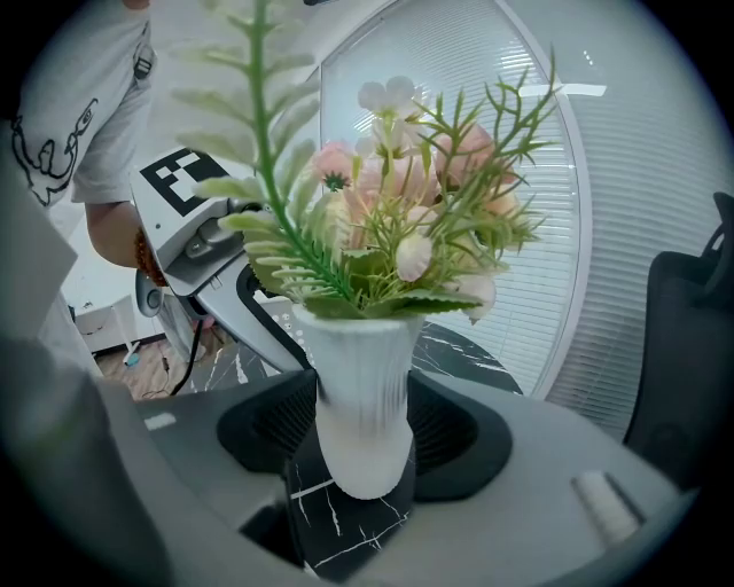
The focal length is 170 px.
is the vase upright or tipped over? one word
Upright
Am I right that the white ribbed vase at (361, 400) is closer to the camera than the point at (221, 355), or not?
Yes.
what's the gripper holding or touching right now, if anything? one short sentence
The white vase with flowers is between the gripper's black fingers.
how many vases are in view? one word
One
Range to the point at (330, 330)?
3.0 inches.
